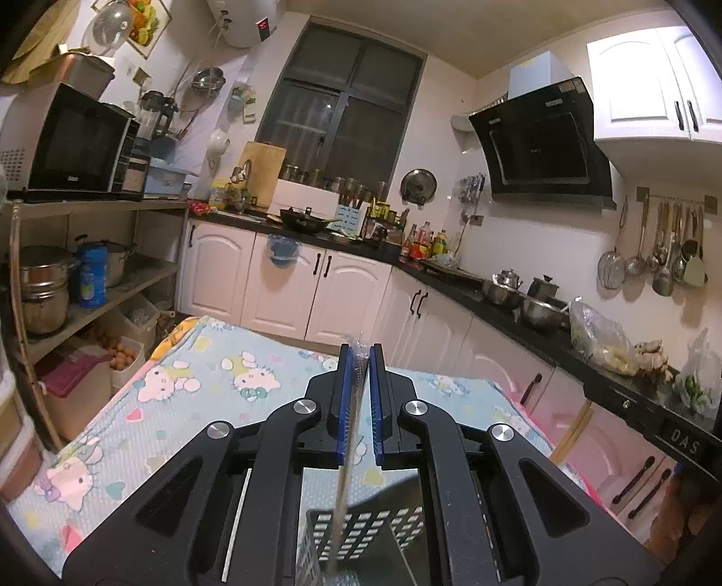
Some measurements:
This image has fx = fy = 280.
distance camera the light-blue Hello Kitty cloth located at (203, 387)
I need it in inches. Maybe 14.3 in.
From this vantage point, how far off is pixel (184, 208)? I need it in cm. Somewhere near 127.1 cm.
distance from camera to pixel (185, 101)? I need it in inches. 48.5 in.
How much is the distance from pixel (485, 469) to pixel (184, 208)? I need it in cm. 164.7 cm or so.
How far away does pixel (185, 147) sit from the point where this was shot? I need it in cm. Its depth is about 138.9 cm.
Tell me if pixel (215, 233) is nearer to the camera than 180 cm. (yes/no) yes
